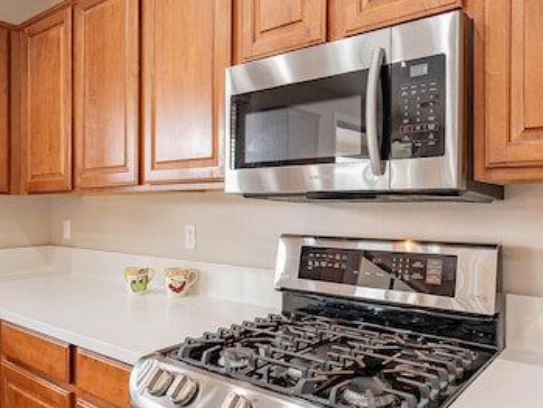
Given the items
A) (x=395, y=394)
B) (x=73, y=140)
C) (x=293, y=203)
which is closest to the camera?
(x=395, y=394)

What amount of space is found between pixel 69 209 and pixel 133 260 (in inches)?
30.3

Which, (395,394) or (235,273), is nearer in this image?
(395,394)

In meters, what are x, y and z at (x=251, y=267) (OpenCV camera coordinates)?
(-0.08, 0.26, 2.01)

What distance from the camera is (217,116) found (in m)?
1.69

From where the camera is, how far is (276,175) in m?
1.45

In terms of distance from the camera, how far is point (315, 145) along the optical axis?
4.47 feet

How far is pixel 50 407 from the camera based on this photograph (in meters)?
1.78

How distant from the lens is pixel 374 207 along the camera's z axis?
1652 millimetres

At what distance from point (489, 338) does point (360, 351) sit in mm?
365

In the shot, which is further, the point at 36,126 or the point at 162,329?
the point at 36,126

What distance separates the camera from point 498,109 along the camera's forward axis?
42.3 inches

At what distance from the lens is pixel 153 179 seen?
1931 mm

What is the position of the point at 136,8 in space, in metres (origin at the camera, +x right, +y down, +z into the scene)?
(-0.53, -0.78, 1.98)

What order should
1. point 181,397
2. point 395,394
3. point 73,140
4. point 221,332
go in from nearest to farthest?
point 395,394 → point 181,397 → point 221,332 → point 73,140

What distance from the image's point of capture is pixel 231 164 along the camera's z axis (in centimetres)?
158

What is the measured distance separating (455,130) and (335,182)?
13.6 inches

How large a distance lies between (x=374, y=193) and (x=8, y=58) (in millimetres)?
2231

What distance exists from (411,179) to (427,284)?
40 centimetres

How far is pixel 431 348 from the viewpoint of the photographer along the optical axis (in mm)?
1271

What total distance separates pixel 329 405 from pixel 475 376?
395 millimetres

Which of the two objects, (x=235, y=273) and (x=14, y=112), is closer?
(x=235, y=273)

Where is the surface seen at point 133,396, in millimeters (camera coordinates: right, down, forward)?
(-357, 502, 1302)
